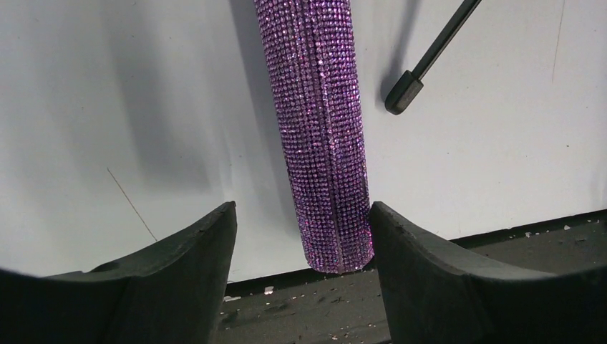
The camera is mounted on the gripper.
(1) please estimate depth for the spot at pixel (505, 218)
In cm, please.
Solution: approx. 20.4 centimetres
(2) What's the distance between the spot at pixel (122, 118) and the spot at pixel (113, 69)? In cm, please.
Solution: approx. 2.2 centimetres
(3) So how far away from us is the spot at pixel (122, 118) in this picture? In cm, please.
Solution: approx. 14.4 centimetres
